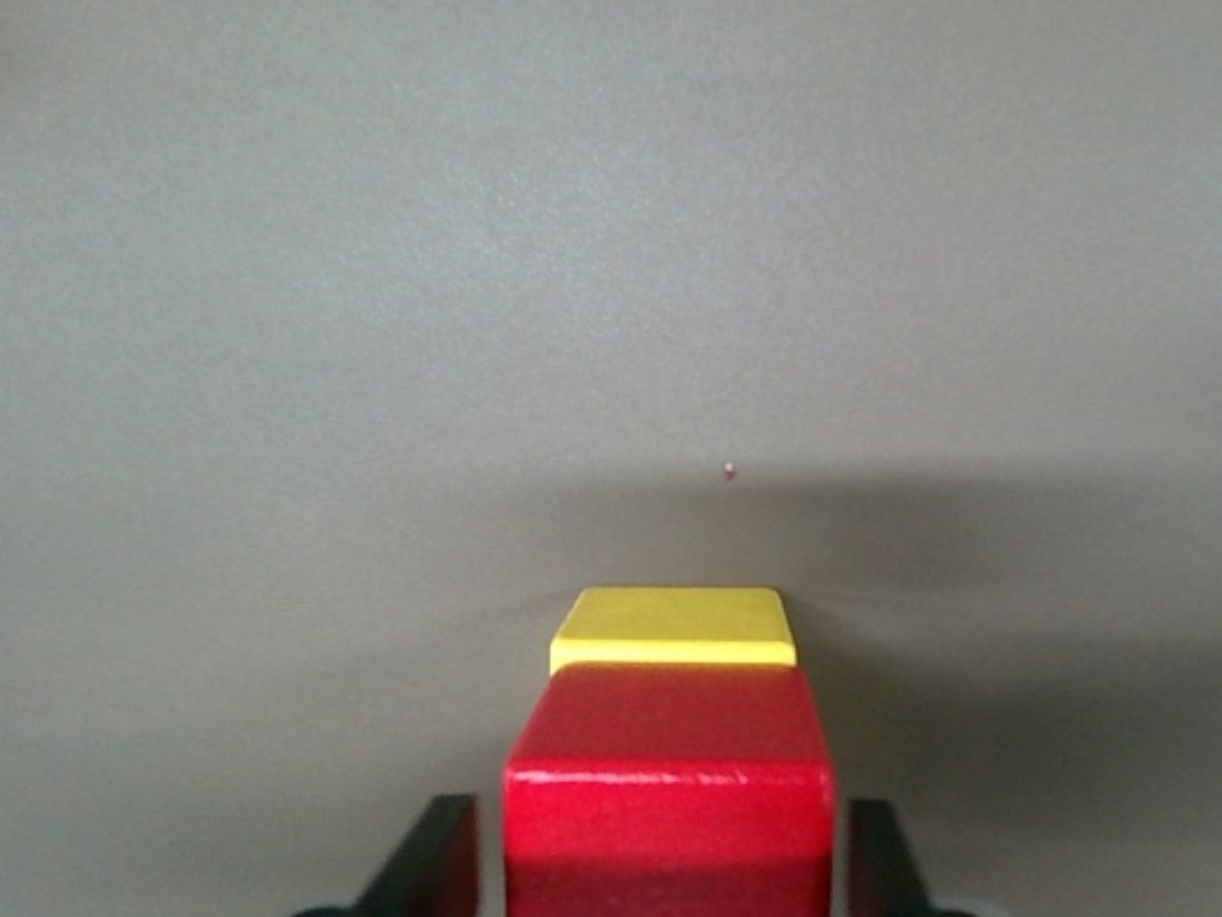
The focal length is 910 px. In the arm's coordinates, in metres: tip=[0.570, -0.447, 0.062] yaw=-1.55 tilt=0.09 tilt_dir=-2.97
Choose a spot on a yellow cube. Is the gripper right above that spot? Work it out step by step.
Yellow cube: pixel (614, 626)
Going straight down, the gripper lands at: (661, 839)
Offset right in the picture ~ -0.010 m
Offset up in the picture ~ 0.031 m
Picture right, in the arm's axes = (cos(yaw), sin(yaw)) = (cos(-1.55), sin(-1.55)) = (0.021, -1.000)
Picture up, in the arm's axes = (-sin(yaw), cos(yaw)) = (1.000, 0.021)
Move = offset right * picture right + offset up * picture up = -0.010 * (0.021, -1.000) + 0.031 * (1.000, 0.021) = (0.031, 0.011) m
New position = tip + move = (0.570, -0.447) + (0.031, 0.011) = (0.601, -0.436) m
Distance to move = sqrt(0.031**2 + 0.011**2) = 0.033 m
Lined up (within 0.02 m)? 0.033 >= 0.02, so no
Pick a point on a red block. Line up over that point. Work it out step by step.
Red block: pixel (668, 789)
Going straight down, the gripper lands at: (661, 839)
Offset right in the picture ~ 0.003 m
Offset up in the picture ~ 0.024 m
Picture right, in the arm's axes = (cos(yaw), sin(yaw)) = (cos(-1.55), sin(-1.55)) = (0.021, -1.000)
Picture up, in the arm's axes = (-sin(yaw), cos(yaw)) = (1.000, 0.021)
Move = offset right * picture right + offset up * picture up = 0.003 * (0.021, -1.000) + 0.024 * (1.000, 0.021) = (0.024, -0.002) m
New position = tip + move = (0.570, -0.447) + (0.024, -0.002) = (0.594, -0.449) m
Distance to move = sqrt(0.024**2 + (-0.002)**2) = 0.024 m
Lined up before moving (within 0.02 m)? 0.024 >= 0.02, so no
